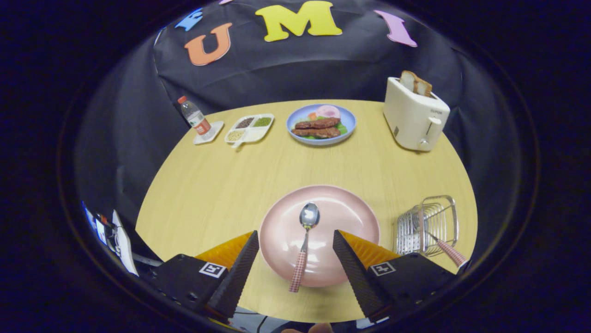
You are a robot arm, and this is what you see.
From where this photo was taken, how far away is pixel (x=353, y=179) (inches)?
Its depth is about 11.7 inches.

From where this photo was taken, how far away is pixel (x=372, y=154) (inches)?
Its depth is about 13.2 inches.

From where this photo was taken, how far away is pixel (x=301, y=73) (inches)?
Its depth is about 21.1 inches.

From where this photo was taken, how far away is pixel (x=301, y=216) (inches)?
Its depth is about 9.8 inches.

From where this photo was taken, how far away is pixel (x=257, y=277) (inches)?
Its depth is about 7.1 inches.

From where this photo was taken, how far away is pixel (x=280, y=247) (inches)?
Its depth is about 8.6 inches.

